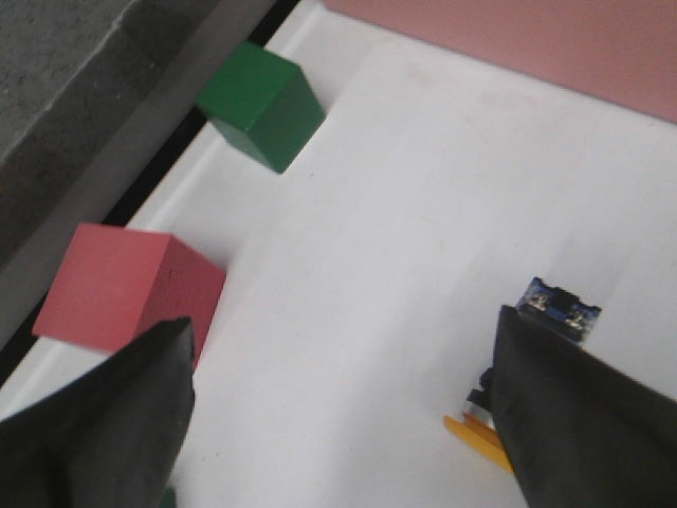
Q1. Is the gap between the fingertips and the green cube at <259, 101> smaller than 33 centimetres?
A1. yes

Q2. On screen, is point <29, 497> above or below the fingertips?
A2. below

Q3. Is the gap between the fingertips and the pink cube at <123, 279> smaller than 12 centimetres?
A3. no

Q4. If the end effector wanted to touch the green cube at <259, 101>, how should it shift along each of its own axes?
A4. left 4.1 centimetres / up 3.8 centimetres / forward 20.0 centimetres

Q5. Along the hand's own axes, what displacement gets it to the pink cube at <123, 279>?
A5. left 10.2 centimetres / down 3.8 centimetres / forward 13.3 centimetres

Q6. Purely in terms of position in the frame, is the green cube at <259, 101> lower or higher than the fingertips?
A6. higher

